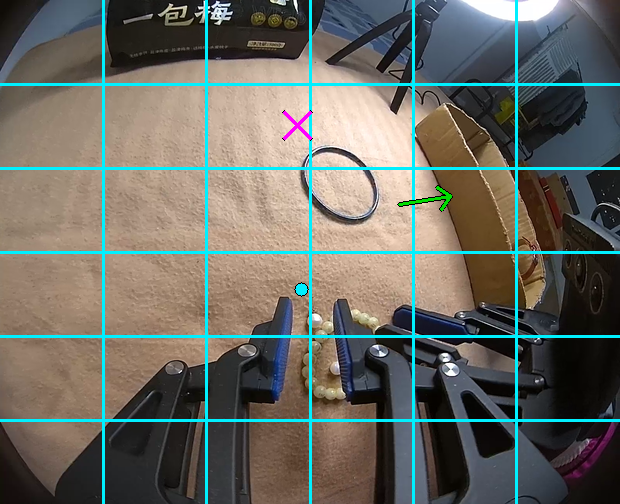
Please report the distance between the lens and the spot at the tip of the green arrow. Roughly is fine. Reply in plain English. Measured from the camera, the spot at the tip of the green arrow is 9 in away.
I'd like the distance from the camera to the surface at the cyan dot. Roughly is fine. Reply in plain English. The surface at the cyan dot sits 6 in from the camera.
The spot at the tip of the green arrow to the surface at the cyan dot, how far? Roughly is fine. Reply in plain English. The estimated distance from the surface at the cyan dot to the spot at the tip of the green arrow is 8 in.
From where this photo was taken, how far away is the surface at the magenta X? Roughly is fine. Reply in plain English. The picture puts the surface at the magenta X at a depth of 8 in.
